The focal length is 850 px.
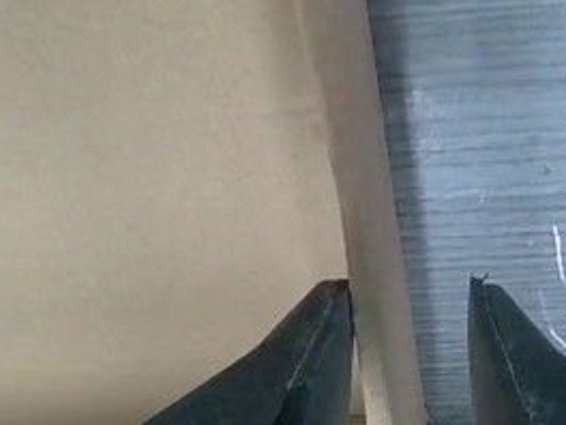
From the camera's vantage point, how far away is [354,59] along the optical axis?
15.6cm

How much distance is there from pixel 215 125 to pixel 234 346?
6.4cm

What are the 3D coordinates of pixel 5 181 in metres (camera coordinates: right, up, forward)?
(-0.065, 0.008, 0.213)

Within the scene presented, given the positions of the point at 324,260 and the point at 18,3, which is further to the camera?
the point at 324,260

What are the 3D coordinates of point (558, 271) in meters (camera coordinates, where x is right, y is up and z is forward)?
(0.069, -0.015, 0.203)

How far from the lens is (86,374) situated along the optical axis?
9.49 inches

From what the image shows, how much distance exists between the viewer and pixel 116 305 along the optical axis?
0.227 meters

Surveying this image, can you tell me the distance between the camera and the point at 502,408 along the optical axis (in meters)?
0.089

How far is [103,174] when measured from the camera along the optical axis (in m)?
0.207

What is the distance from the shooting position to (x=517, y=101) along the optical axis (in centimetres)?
18.2

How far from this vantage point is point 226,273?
0.710 feet

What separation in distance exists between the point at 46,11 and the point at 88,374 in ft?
0.333

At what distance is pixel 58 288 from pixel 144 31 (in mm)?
76

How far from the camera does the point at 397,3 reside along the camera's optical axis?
175 millimetres

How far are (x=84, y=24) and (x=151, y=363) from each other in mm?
94

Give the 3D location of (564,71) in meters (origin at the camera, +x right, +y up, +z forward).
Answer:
(0.061, 0.031, 0.176)

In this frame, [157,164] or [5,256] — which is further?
[5,256]

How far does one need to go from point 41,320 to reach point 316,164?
8.9 centimetres

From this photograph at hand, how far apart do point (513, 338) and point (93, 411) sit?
16.6 cm

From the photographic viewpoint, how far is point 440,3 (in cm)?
17.3
